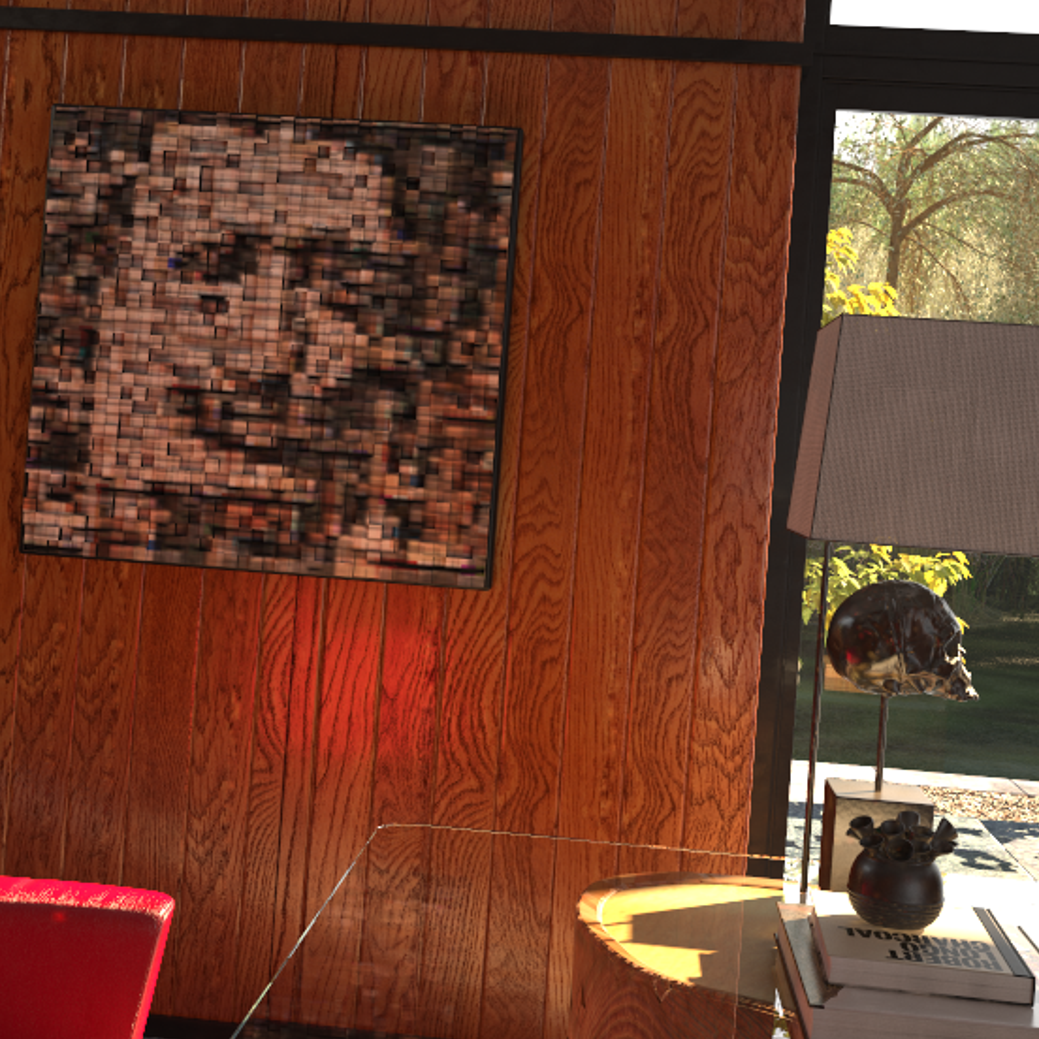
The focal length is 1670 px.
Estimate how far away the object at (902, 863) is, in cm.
175.5
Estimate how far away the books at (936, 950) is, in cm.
174.2
